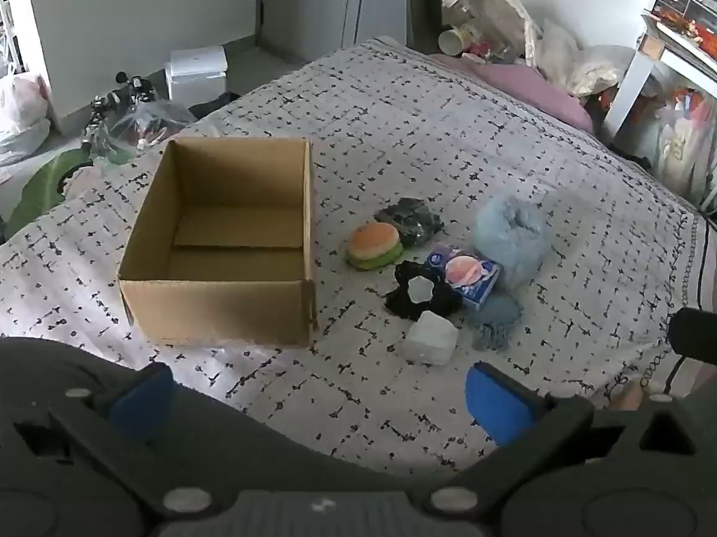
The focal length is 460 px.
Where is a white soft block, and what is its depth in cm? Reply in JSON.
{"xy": [430, 337], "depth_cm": 38.4}
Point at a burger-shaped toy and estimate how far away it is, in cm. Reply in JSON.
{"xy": [374, 247], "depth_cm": 45.2}
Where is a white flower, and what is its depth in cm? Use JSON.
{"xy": [415, 291], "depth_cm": 41.7}
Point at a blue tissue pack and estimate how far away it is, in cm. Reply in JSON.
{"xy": [464, 277], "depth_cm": 42.1}
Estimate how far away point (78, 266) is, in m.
0.44
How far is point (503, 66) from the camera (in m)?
0.82
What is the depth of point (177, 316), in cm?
35.5
